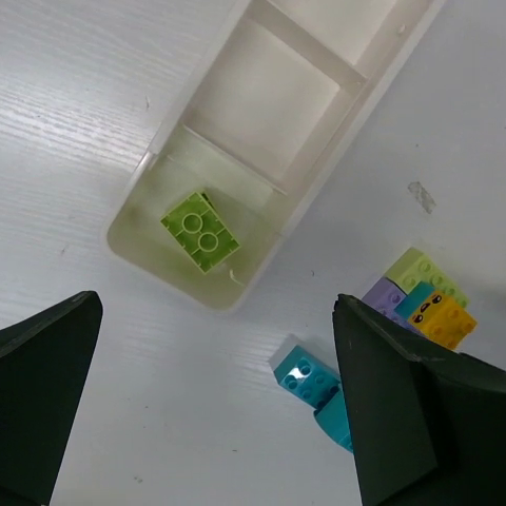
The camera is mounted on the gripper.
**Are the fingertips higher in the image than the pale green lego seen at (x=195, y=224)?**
No.

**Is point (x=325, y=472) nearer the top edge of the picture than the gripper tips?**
No.

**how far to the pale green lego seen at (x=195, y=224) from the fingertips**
About 122 mm from the pale green lego seen at (x=195, y=224).

